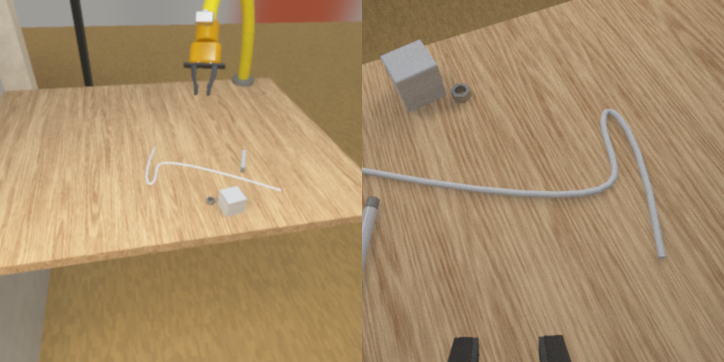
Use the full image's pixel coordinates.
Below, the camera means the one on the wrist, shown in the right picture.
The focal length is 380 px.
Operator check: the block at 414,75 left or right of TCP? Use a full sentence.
To line up with the block at 414,75, the gripper must shift left.
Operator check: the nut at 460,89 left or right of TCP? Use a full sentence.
To line up with the nut at 460,89, the gripper must shift left.
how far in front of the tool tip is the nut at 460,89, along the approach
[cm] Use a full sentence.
Measured along the approach axis, the fingertips are short of the nut at 460,89 by 30.2 cm.
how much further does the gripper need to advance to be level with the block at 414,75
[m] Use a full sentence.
Looking down the gripper's axis, the fingertips are behind the block at 414,75 by 0.266 m.
